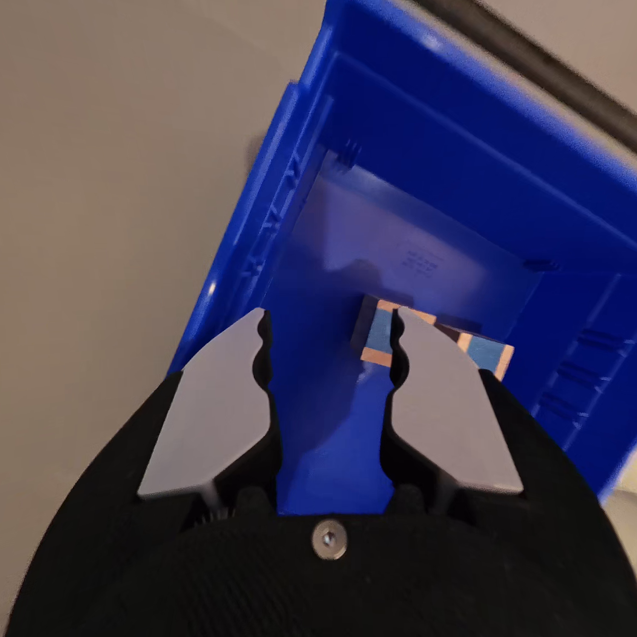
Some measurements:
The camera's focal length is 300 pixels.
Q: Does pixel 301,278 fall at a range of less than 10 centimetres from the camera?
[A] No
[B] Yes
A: [A]
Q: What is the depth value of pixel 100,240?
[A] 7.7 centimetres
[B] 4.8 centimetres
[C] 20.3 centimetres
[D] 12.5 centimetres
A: [C]
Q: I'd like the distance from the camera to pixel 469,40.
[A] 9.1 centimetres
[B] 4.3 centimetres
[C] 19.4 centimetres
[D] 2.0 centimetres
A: [C]
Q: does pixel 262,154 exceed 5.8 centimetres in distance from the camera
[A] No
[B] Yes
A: [B]
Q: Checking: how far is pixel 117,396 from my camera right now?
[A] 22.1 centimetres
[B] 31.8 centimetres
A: [A]
